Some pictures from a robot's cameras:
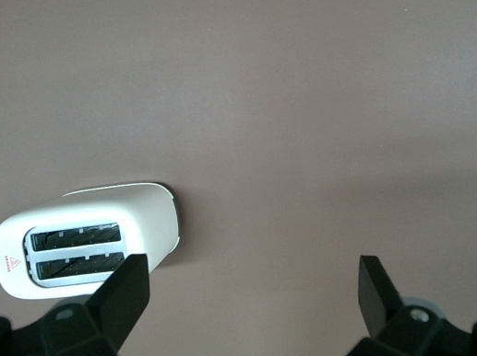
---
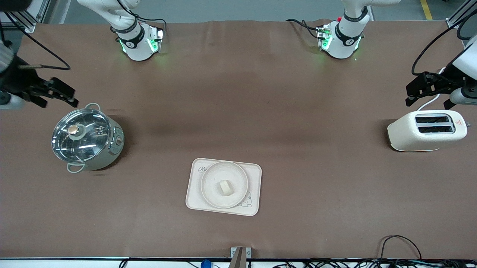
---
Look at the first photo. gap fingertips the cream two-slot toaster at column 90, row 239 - 45 centimetres
